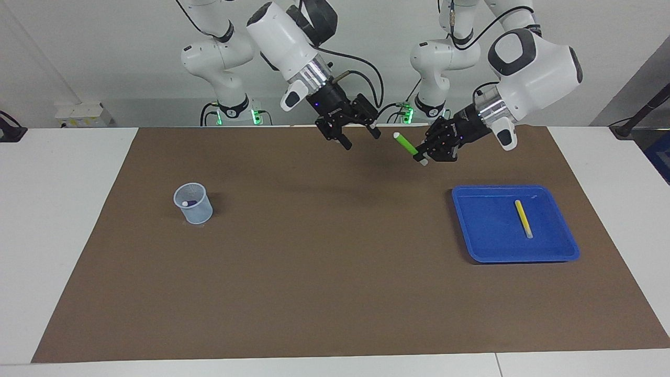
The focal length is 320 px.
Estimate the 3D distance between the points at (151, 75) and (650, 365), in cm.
227.2
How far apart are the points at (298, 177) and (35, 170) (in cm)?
88.9
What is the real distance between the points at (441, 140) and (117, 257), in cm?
93.5
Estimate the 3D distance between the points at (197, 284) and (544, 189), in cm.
111.9
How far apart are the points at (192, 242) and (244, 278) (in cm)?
20.1
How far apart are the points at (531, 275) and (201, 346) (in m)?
0.903
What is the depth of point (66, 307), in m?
0.838
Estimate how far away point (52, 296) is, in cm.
85.4
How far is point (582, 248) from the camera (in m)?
0.956
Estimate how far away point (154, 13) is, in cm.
148.7
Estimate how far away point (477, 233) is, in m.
0.978
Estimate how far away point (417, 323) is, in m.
0.833
